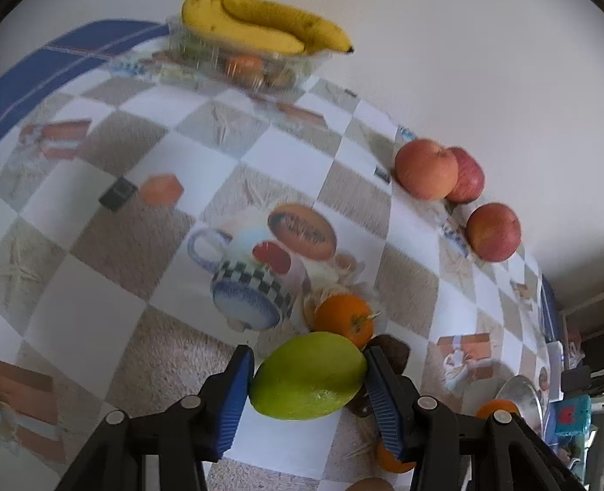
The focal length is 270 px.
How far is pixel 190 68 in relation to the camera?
0.244 m

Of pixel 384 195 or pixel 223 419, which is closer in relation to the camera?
pixel 223 419

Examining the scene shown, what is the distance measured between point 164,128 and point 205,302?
14.8 cm

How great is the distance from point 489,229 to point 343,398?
0.278 meters

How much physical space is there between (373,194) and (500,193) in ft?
1.042

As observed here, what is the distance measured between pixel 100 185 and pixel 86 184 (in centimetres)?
1.3

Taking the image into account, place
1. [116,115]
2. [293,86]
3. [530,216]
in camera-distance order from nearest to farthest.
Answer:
[116,115] → [293,86] → [530,216]

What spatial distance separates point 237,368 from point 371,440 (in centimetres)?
11.7

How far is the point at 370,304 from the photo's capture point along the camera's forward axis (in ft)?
0.609

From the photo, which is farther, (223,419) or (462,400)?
(462,400)

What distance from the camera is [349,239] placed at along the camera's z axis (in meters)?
0.201

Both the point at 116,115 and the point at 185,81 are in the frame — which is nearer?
the point at 116,115

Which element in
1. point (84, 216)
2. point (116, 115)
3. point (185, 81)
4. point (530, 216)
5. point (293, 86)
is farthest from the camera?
point (530, 216)

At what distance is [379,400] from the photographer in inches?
3.39

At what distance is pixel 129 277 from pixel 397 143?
1.107 ft

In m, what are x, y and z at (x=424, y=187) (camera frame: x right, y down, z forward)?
(0.126, -0.063, 0.252)

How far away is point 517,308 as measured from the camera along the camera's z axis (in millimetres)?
282

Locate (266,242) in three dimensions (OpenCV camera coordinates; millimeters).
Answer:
(-23, -2, 174)

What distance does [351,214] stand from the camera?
8.40 inches

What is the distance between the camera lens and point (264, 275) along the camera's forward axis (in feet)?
0.537

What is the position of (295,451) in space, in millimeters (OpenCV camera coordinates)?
(-4, 116, 118)

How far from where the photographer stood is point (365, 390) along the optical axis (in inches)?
5.38

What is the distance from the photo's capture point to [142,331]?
0.390ft
